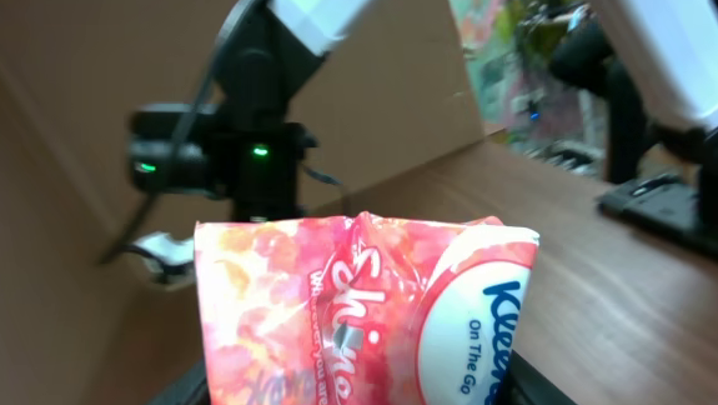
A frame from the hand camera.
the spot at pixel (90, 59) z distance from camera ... 659 mm
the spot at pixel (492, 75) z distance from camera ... 2046 mm
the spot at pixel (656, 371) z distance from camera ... 317 mm
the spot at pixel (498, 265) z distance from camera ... 70 mm
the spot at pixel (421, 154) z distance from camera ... 841 mm
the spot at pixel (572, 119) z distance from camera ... 2164 mm
